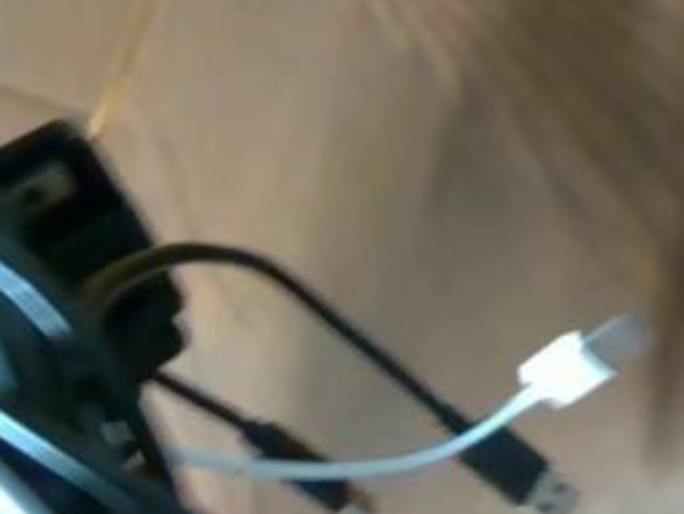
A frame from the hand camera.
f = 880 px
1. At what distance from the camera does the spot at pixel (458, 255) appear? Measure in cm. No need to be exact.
37 cm
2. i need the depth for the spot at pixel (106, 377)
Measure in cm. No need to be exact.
20 cm
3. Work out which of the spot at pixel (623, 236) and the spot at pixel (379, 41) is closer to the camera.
The spot at pixel (623, 236)
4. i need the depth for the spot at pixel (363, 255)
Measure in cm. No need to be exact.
43 cm
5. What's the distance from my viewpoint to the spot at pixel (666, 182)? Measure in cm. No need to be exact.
28 cm
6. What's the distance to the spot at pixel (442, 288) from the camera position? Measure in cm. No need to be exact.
37 cm
